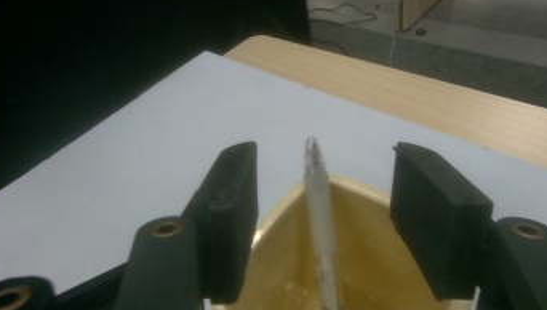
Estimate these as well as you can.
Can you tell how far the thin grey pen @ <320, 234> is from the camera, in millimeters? It's roughly 154mm from the lens.
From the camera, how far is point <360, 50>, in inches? It's about 64in away.
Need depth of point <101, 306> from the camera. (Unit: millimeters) Roughly 65mm from the viewpoint.
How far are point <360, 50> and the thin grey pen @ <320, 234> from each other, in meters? The distance is about 1.62m.
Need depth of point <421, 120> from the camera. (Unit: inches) About 14in from the camera.
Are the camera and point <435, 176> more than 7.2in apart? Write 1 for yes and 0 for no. 0
